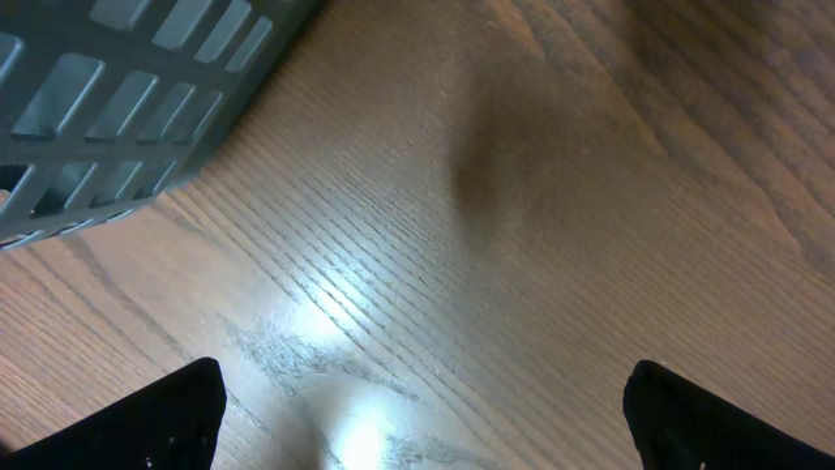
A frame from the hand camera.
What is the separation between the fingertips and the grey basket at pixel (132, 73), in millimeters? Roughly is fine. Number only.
122

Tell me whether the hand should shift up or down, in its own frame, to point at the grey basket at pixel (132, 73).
up

